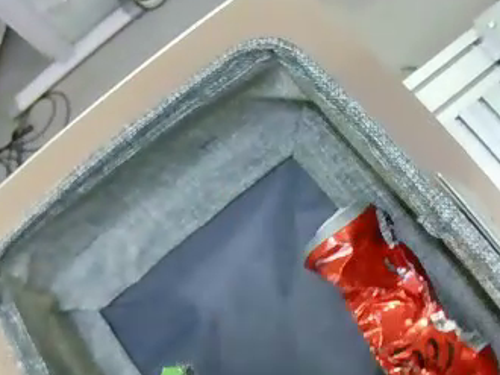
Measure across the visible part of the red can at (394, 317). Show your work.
Physical size ≈ 4.3 cm
Opposite edges: (365, 341), (430, 289)
Size in pixels = √((430 - 365)² + (341 - 289)²) = 83 px
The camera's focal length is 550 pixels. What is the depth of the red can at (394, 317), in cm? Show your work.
Distance = focal length × physical size / size in pixels = 550 × 4.3 / 83 = 28.5 cm
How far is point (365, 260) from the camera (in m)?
0.280
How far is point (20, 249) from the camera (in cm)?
30.2
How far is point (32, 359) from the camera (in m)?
0.275
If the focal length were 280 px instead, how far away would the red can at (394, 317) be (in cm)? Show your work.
Distance = focal length × physical size / size in pixels = 280 × 4.3 / 83 = 14.5 cm
